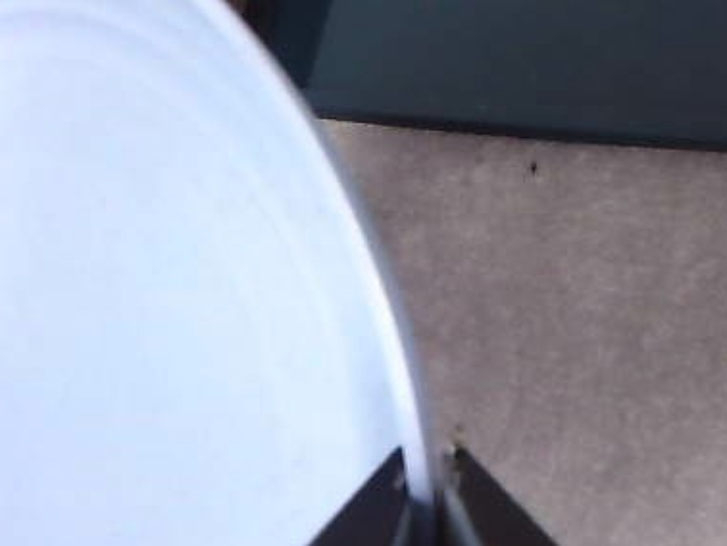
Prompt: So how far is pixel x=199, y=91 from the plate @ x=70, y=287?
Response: 0.054 meters.

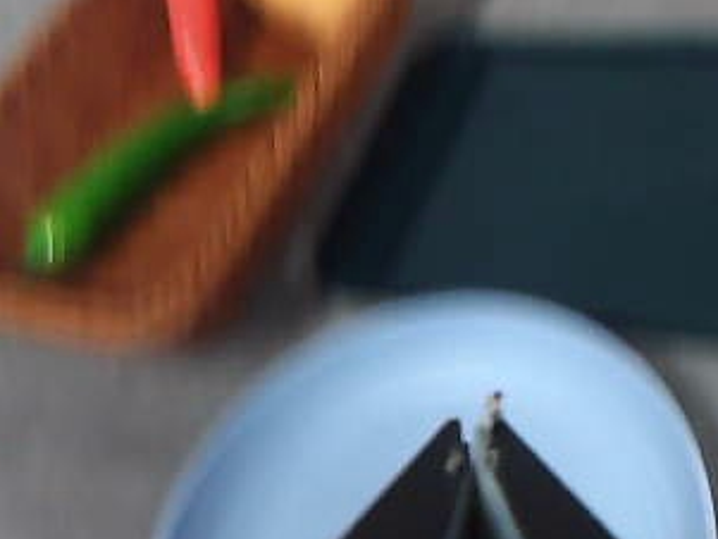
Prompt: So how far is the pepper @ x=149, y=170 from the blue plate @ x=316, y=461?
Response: 0.178 meters.

